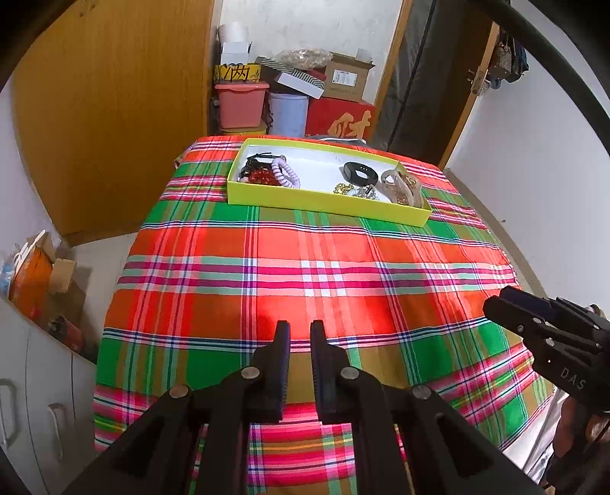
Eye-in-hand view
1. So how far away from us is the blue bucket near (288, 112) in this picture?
roughly 89.5 cm
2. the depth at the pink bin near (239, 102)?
roughly 75.6 cm
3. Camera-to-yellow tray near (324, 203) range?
roughly 28.2 cm
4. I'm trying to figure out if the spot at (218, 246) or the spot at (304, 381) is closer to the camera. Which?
the spot at (304, 381)
